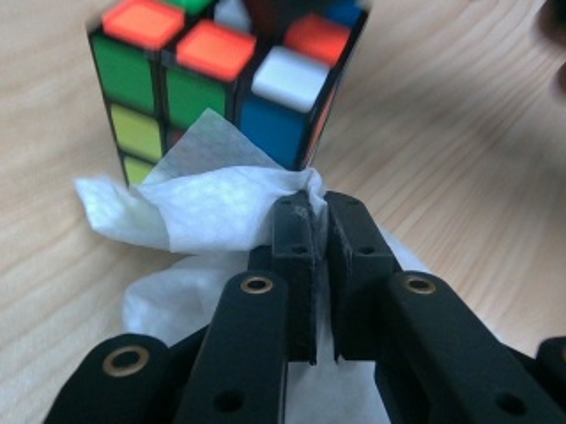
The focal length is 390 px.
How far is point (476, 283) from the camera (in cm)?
13.3
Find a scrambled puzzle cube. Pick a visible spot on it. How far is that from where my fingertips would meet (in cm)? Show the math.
Where the fingertips would meet: pixel (312, 237), depth ≈ 11.4 cm
Scrambled puzzle cube: pixel (184, 62), depth ≈ 8.7 cm
Ahead = object depth - fingertip depth = 8.7 - 11.4 = -2.7 cm
Right of the fingertips ≈ -3.1 cm
Down from the fingertips ≈ -4.1 cm
Total distance = sqrt(ahead^2 + right^2 + down^2) = sqrt((-2.7)^2 + (-3.1)^2 + (-4.1)^2) = 5.8 cm
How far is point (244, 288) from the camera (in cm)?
6.9
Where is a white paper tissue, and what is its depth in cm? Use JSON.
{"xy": [195, 211], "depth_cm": 9.2}
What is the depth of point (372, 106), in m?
0.175
